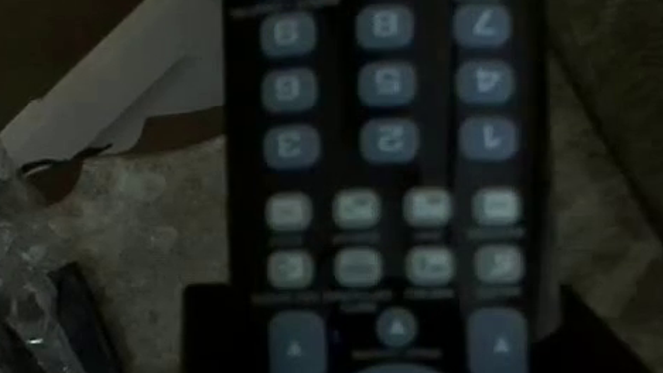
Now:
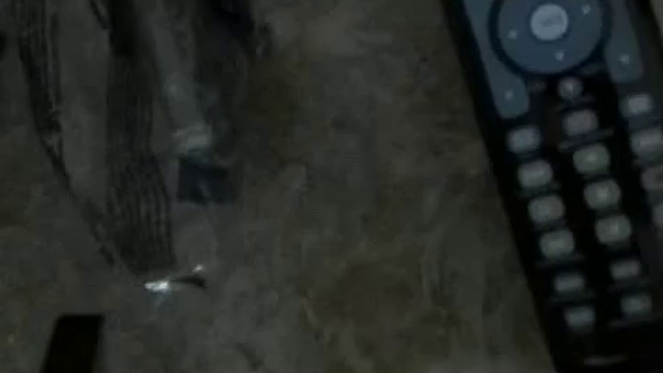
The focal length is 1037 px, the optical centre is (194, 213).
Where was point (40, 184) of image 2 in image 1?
out of view
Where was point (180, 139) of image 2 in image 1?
out of view
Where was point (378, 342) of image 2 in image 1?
out of view
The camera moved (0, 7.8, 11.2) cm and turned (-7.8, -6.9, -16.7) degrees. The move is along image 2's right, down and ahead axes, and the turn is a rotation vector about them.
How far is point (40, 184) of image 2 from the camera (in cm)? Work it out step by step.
Match in image 1: out of view, so can't triangulate
Estimated depth ≈ 33.2 cm
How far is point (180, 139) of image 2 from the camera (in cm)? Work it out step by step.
Match in image 1: out of view, so can't triangulate
Estimated depth ≈ 26.6 cm
